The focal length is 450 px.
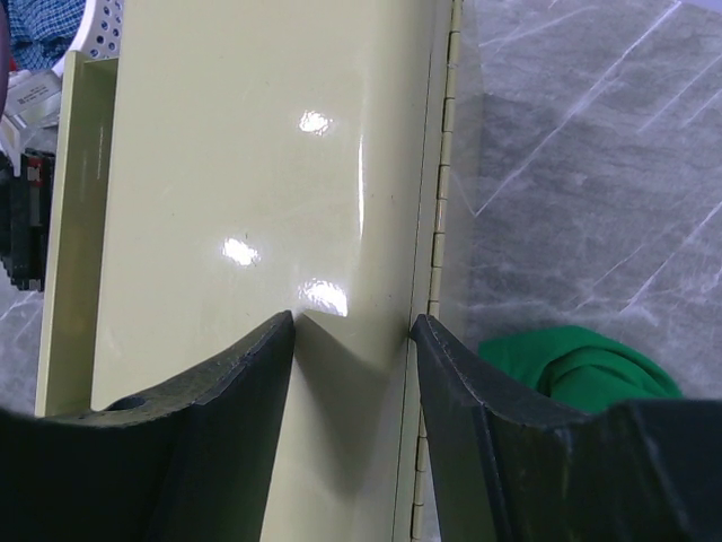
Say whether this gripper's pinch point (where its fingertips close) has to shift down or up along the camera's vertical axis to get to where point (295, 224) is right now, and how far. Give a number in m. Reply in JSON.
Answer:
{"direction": "up", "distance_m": 0.034}

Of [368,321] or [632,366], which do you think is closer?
[368,321]

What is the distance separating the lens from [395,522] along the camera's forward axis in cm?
15.0

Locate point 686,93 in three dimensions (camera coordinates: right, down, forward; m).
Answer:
(0.211, -0.117, 0.292)

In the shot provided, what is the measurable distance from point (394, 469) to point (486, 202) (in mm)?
228

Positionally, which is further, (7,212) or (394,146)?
(7,212)

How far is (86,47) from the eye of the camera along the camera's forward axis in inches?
13.38

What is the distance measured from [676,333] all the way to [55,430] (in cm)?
34.0

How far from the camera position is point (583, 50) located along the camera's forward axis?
0.311 meters

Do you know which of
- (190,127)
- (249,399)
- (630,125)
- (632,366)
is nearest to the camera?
(249,399)

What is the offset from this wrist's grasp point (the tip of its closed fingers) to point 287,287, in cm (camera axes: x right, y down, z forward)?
(-2.3, -1.2, 0.4)

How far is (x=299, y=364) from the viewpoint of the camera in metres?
0.150

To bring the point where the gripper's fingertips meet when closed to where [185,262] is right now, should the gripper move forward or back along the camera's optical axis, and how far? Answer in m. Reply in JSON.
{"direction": "forward", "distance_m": 0.026}

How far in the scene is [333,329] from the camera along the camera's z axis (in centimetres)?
14.5

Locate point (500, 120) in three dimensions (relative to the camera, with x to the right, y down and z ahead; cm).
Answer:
(9.6, -11.0, 32.6)

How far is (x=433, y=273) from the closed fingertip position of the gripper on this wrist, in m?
0.035

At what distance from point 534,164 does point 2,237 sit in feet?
1.257

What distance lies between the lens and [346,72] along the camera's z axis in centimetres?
14.7

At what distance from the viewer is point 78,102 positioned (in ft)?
0.907

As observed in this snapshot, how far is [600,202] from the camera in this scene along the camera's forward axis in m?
0.305

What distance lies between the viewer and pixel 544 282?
0.314 metres

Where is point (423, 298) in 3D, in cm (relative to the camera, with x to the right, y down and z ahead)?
(1.9, 1.1, 15.8)

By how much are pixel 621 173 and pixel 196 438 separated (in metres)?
0.320

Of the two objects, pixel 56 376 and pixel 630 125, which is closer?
pixel 56 376

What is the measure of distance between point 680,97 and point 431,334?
0.288 metres

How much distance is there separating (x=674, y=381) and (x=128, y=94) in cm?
35.4

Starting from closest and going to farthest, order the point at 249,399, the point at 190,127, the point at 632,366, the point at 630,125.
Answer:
the point at 249,399 → the point at 190,127 → the point at 632,366 → the point at 630,125
